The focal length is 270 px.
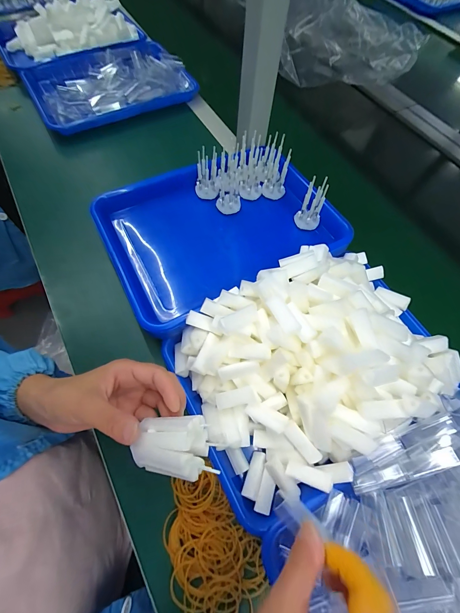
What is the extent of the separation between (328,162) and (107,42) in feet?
2.71

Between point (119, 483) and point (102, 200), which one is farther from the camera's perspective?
point (102, 200)

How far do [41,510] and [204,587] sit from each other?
0.18 meters

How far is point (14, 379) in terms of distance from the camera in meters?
0.28

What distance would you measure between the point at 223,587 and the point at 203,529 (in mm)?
53

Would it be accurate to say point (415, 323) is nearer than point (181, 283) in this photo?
Yes

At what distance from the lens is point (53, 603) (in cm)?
20.9

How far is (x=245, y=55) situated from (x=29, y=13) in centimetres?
77.4

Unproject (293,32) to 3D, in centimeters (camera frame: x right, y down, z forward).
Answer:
(19.1, -82.6, 83.4)

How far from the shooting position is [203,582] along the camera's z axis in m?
0.27

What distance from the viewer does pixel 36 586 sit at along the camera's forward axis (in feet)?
0.66

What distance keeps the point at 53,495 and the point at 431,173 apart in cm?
151.5

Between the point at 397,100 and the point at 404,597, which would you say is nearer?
the point at 404,597

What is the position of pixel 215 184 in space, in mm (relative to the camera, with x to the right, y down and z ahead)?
(-24, -202, 453)

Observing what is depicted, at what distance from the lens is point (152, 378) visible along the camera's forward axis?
0.847 ft

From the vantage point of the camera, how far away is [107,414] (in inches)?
9.04

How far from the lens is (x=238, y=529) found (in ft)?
0.95

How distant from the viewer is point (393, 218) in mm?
1353

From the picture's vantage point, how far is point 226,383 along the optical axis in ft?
1.01

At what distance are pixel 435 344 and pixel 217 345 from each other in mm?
261

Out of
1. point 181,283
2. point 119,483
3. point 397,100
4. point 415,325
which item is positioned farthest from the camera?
point 397,100

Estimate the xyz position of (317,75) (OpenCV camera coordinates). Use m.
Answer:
(0.226, -0.595, 0.710)

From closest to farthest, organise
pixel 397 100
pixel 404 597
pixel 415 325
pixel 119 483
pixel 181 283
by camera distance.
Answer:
pixel 404 597 < pixel 119 483 < pixel 415 325 < pixel 181 283 < pixel 397 100
